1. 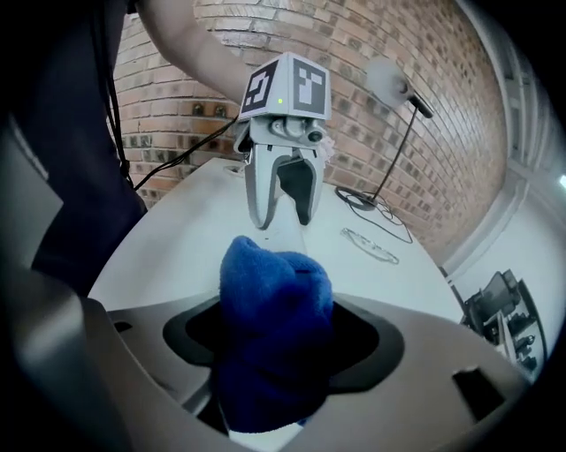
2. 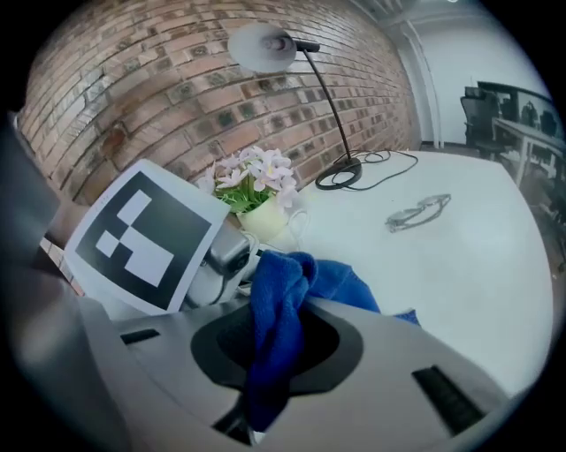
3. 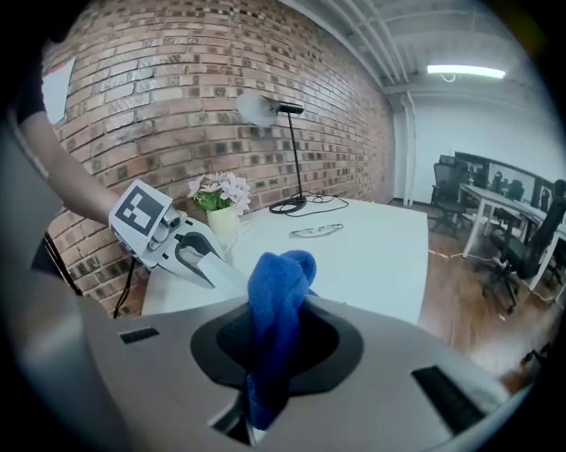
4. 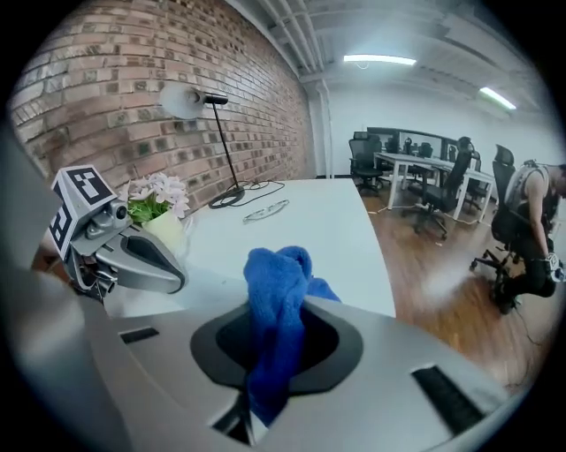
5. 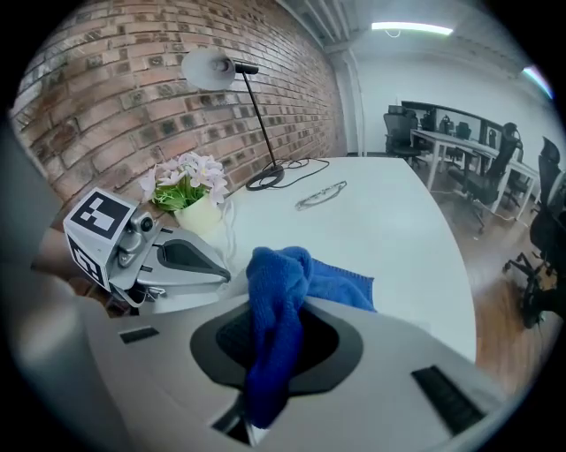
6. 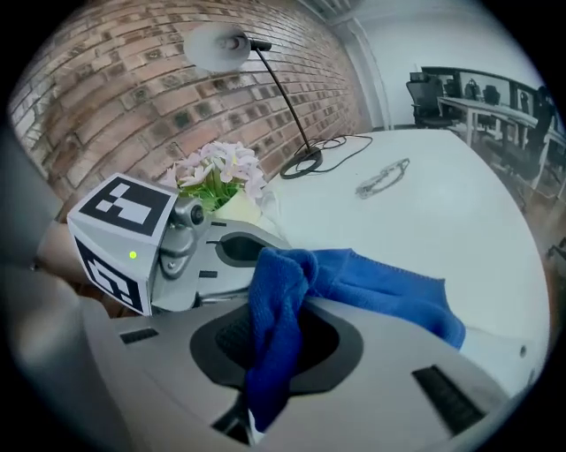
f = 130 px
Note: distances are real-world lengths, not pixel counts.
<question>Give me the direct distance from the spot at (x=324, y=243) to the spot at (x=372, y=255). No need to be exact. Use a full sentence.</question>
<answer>The estimated distance from the spot at (x=372, y=255) to the spot at (x=324, y=243) is 6 cm.</answer>
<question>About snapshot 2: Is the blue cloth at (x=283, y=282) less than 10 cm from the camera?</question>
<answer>yes</answer>
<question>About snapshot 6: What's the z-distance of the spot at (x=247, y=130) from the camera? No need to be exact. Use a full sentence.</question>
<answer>The distance between the lens and the spot at (x=247, y=130) is 36 cm.</answer>
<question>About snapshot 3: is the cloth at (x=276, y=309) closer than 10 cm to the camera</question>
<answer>yes</answer>
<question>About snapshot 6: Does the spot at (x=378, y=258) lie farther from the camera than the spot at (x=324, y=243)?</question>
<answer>no</answer>
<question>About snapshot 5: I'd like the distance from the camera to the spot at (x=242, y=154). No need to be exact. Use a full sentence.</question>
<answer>Seen from the camera, the spot at (x=242, y=154) lies at a depth of 50 cm.</answer>
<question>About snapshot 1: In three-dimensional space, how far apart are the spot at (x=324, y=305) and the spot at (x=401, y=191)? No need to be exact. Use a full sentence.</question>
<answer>The real-world distance between the spot at (x=324, y=305) and the spot at (x=401, y=191) is approximately 82 cm.</answer>
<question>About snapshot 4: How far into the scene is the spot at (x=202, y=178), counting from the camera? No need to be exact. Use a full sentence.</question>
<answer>Measured from the camera, the spot at (x=202, y=178) is 52 cm away.</answer>
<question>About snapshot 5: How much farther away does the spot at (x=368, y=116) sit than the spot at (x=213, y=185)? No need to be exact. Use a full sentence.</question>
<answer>The camera's distance to the spot at (x=368, y=116) is greater than its distance to the spot at (x=213, y=185) by 188 cm.</answer>
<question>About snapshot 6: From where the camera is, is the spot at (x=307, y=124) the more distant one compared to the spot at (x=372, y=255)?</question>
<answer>yes</answer>
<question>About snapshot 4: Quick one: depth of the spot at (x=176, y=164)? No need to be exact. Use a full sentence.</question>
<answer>Looking through the camera, the spot at (x=176, y=164) is about 40 cm away.</answer>
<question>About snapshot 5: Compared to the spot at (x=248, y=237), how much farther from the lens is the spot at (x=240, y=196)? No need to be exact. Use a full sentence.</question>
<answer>The difference in camera distance, the spot at (x=240, y=196) minus the spot at (x=248, y=237), is 19 cm.</answer>
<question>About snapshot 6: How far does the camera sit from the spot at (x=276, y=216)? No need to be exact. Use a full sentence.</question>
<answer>Along the camera's viewing axis, the spot at (x=276, y=216) is 27 cm out.</answer>
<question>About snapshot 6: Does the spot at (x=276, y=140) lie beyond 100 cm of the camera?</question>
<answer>no</answer>
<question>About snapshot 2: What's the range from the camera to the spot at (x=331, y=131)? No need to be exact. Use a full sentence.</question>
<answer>By my estimate, the spot at (x=331, y=131) is 46 cm from the camera.</answer>
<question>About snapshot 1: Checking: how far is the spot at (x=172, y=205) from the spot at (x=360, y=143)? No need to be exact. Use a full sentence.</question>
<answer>A straight line from the spot at (x=172, y=205) to the spot at (x=360, y=143) would be 61 cm long.</answer>
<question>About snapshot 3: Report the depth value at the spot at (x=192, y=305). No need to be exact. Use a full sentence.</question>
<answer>The camera is separated from the spot at (x=192, y=305) by 17 cm.</answer>
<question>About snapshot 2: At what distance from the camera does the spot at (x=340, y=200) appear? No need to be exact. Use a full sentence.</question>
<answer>Relative to the camera, the spot at (x=340, y=200) sits at a depth of 30 cm.</answer>
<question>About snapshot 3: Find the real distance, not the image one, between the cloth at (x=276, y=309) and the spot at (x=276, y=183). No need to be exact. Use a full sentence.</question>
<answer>A straight line from the cloth at (x=276, y=309) to the spot at (x=276, y=183) would be 63 cm long.</answer>
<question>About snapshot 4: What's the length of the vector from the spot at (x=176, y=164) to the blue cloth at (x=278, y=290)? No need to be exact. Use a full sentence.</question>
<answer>The straight-line distance between the spot at (x=176, y=164) and the blue cloth at (x=278, y=290) is 58 cm.</answer>
